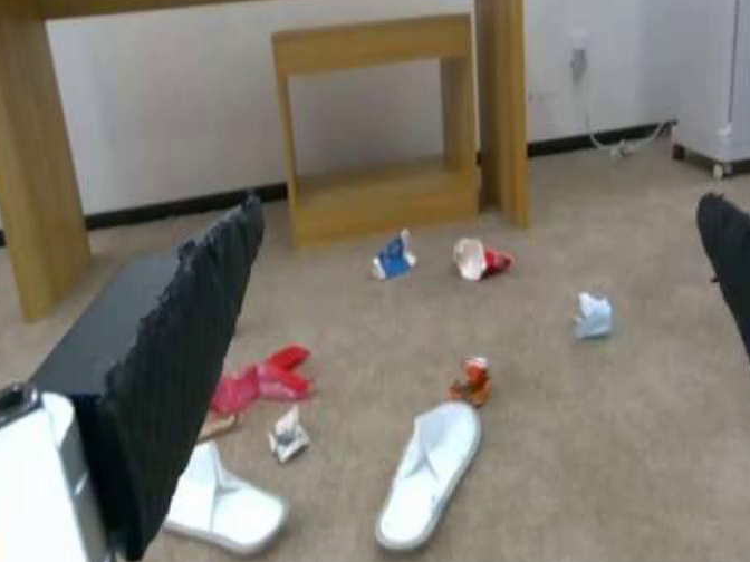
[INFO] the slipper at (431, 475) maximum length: 23.4 centimetres
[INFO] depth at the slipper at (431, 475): 78.1 centimetres
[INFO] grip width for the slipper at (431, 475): 9.4 centimetres
